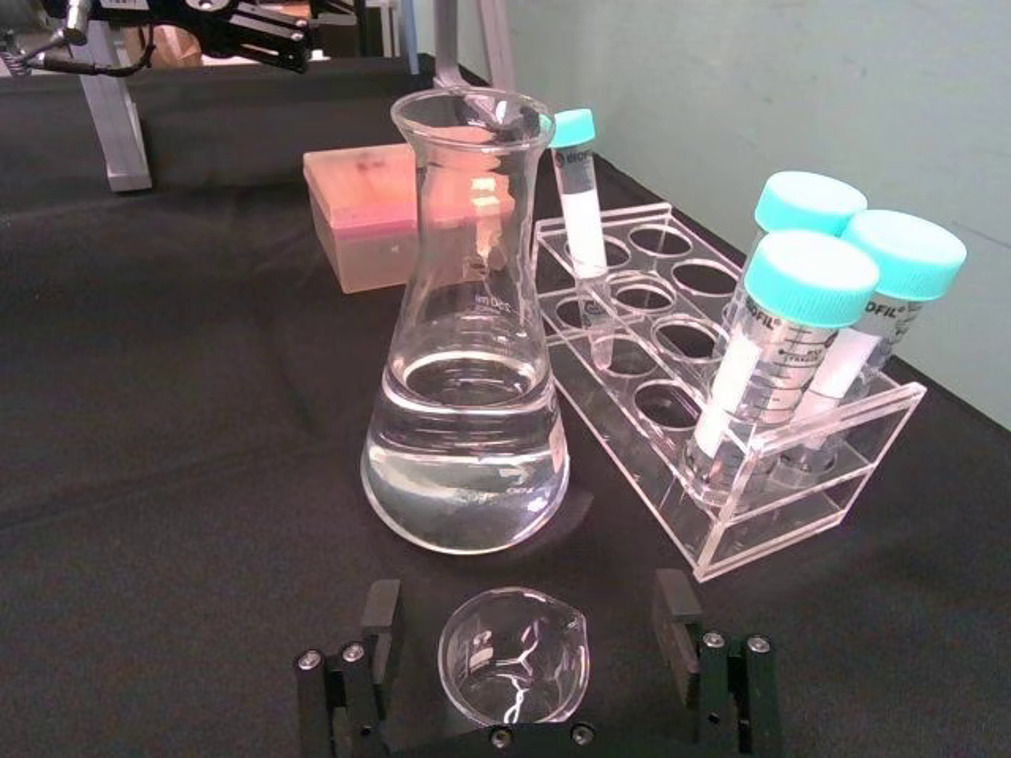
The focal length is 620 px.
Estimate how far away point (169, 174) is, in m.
0.466
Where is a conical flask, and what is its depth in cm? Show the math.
Position in the image: (465, 457)
Endpoints: (465, 89), (465, 553)
Apparent span = 553 - 89 = 464 px
Actual span ≈ 15.6 cm
Depth = focal length × actual span / apparent span = 620 × 15.6 / 464 = 20.8 cm
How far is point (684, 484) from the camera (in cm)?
22.8
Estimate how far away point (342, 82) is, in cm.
65.5
